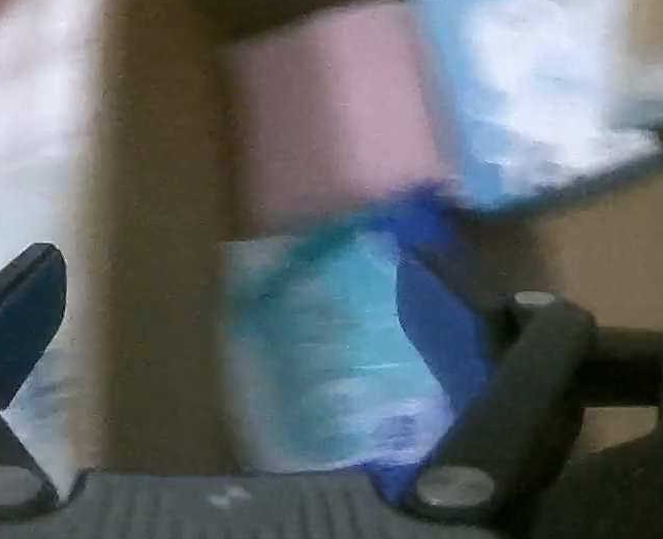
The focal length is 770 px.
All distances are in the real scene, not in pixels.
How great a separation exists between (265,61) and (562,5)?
131 mm

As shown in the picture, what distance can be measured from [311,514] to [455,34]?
27.0 centimetres

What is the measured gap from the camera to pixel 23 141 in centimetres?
43.0

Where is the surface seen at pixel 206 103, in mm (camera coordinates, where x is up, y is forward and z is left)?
(66, 300, 50)

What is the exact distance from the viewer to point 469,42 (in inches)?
11.67

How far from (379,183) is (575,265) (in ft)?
0.261

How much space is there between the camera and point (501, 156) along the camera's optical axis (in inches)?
10.85

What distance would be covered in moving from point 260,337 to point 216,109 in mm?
98

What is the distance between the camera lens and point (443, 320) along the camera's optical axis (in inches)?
4.11

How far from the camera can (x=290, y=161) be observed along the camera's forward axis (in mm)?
308

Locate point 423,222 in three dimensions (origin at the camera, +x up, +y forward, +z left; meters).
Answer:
(0.016, 0.266, -0.032)

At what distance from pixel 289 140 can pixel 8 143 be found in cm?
21.9

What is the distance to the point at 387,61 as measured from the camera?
0.304 m

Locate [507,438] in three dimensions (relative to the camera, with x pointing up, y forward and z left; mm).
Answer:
(-17, 72, -17)

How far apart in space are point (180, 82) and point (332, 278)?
0.096m

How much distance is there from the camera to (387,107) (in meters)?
0.297

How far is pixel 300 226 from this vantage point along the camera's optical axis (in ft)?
0.954

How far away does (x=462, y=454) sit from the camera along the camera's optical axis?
0.230ft
